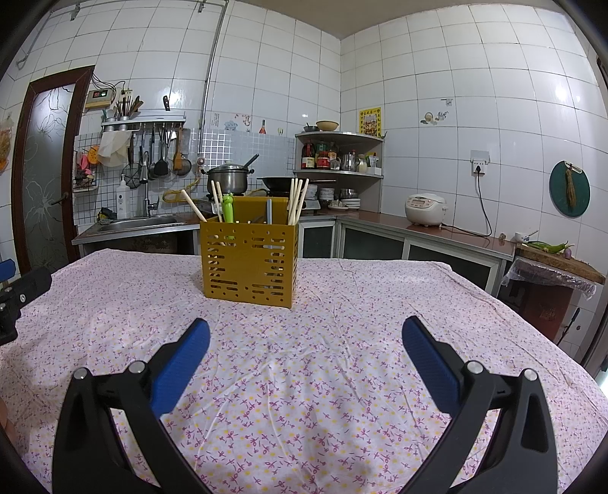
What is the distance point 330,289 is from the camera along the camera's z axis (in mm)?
426

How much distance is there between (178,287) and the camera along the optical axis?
381 mm

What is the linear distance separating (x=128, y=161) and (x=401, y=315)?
1636 millimetres

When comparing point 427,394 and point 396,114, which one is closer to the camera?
point 427,394

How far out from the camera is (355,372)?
0.223m

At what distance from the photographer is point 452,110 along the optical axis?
4.004ft

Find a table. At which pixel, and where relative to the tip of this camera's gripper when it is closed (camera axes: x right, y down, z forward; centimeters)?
(380, 304), offset (12.8, 5.8, 24.9)

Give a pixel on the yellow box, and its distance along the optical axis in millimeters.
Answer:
[249,262], 349 millimeters

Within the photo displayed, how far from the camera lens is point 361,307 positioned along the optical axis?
368 mm

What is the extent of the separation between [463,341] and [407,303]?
135mm

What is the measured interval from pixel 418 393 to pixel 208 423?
202 millimetres

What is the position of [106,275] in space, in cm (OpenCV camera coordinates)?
(-43.9, 5.8, 37.7)

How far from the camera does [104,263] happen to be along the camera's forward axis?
428 mm

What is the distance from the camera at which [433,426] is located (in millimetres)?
141

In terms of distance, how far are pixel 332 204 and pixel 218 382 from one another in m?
1.820

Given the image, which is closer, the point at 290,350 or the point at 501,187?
the point at 290,350

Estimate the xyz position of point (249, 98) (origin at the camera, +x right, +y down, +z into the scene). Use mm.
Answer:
(-432, -1168, 1510)

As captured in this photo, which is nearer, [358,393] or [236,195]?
[358,393]

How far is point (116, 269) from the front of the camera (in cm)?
41.5
